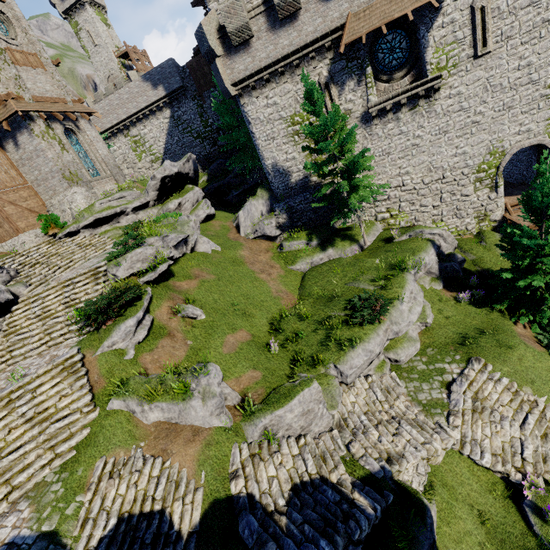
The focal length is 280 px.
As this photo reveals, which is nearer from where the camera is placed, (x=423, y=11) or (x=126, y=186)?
(x=423, y=11)

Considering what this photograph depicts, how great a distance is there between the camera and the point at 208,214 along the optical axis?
79.6 feet

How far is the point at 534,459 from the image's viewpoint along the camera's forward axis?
982cm

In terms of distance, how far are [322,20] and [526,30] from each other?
36.0ft

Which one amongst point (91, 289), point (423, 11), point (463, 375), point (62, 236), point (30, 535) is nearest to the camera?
point (30, 535)

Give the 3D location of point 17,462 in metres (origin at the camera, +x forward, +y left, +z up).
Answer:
(8.14, 7.62, -5.56)

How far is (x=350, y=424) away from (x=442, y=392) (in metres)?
4.43

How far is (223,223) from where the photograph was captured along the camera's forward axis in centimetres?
2500

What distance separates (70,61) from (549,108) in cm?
10390

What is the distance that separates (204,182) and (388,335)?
2743 centimetres

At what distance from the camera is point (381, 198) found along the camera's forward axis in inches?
768

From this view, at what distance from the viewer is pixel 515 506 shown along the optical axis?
359 inches

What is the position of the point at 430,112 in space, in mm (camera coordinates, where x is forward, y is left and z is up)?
(17219, -9712, 10197)

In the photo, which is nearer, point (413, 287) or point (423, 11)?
point (413, 287)

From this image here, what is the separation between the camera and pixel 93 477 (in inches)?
300

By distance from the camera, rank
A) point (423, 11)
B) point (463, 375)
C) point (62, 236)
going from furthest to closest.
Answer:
point (62, 236) → point (423, 11) → point (463, 375)

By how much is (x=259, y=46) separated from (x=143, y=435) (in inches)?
814

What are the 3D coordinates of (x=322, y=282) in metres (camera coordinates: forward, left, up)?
(16.80, -2.91, -0.45)

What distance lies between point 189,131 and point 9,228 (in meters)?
20.9

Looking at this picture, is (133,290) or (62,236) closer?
(133,290)

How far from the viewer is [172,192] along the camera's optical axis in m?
24.7

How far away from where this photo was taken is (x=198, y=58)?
28578 mm

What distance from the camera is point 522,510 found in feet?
29.5
